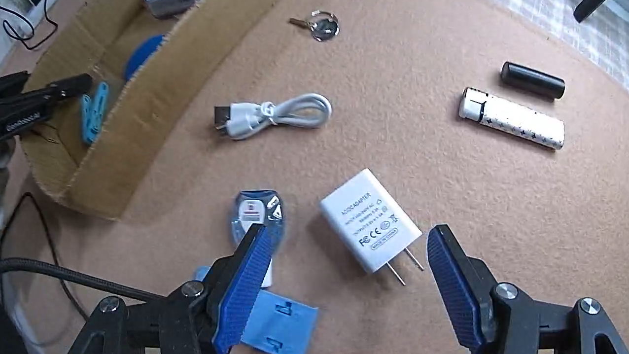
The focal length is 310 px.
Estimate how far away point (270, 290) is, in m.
0.161
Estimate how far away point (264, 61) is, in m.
0.216
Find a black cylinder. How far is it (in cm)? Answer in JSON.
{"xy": [520, 76], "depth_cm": 19.2}
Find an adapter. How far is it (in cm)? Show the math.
Pixel: (362, 212)
Edges: (351, 252), (402, 210)
Apparent size = √((402 - 351)² + (252 - 210)²) = 66 px
True size ≈ 3.4 cm
Depth = focal length · true size / apparent size = 310 · 3.4 / 66 = 16.0 cm
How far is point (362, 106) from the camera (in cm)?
20.0
